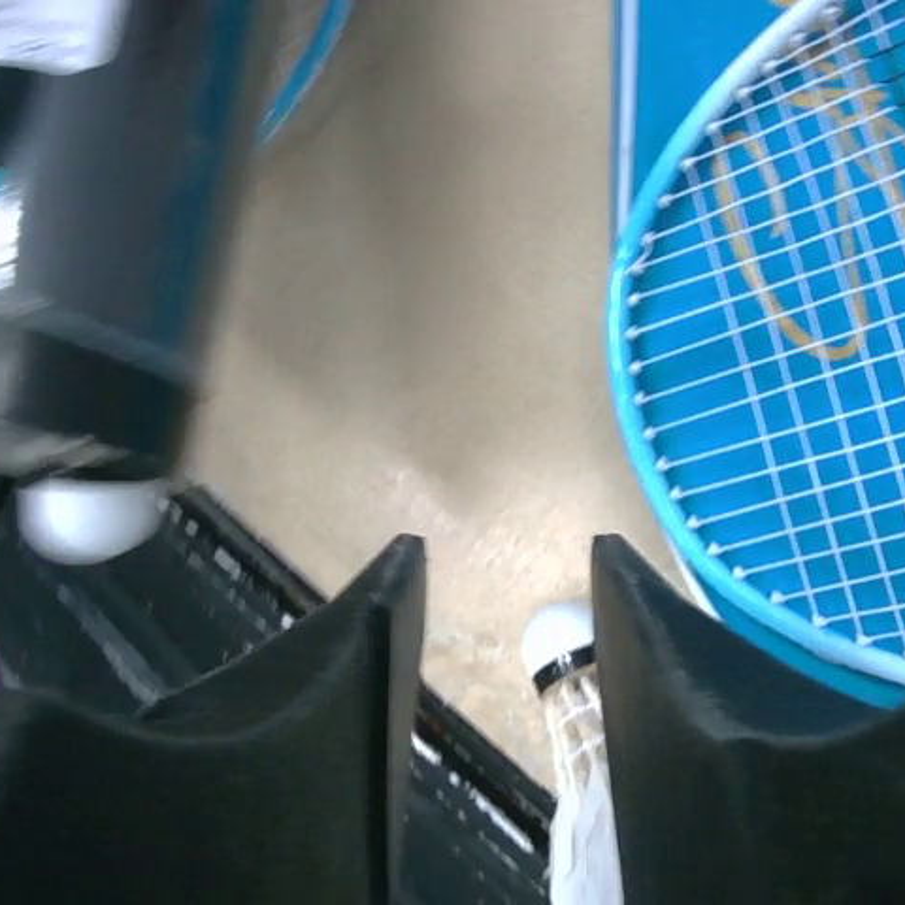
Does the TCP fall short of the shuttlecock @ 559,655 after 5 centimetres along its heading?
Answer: No
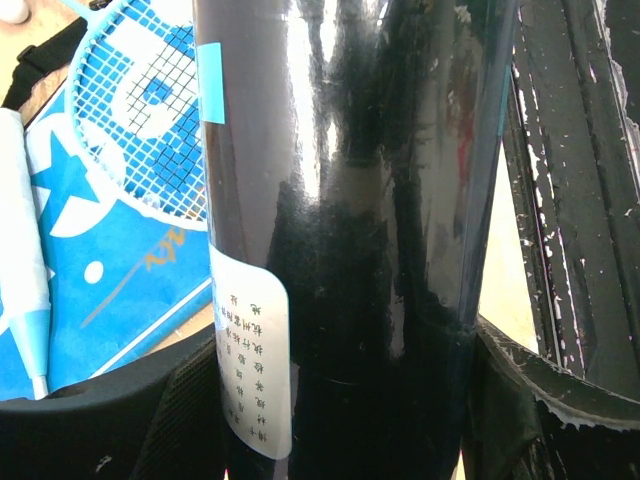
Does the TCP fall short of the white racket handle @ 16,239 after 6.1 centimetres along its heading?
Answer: Yes
